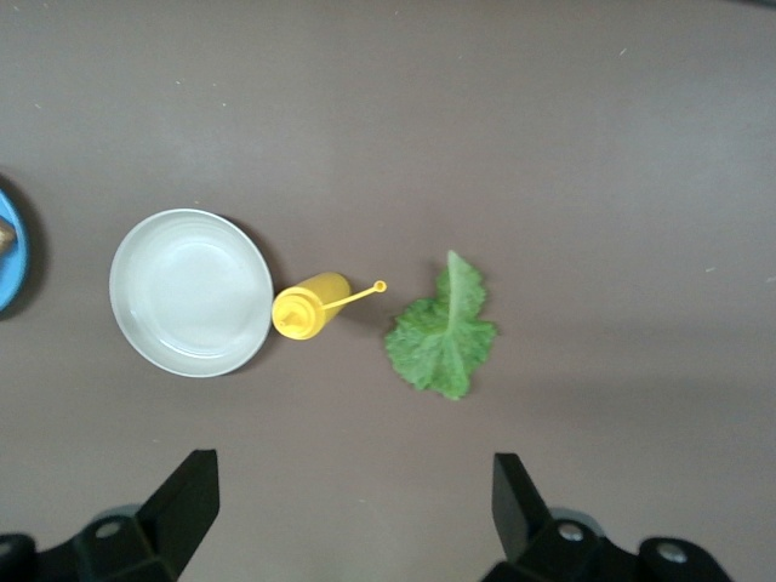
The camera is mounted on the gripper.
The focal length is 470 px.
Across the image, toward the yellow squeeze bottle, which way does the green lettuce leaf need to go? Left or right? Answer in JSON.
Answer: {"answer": "left"}
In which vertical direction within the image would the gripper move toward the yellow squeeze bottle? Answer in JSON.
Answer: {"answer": "up"}
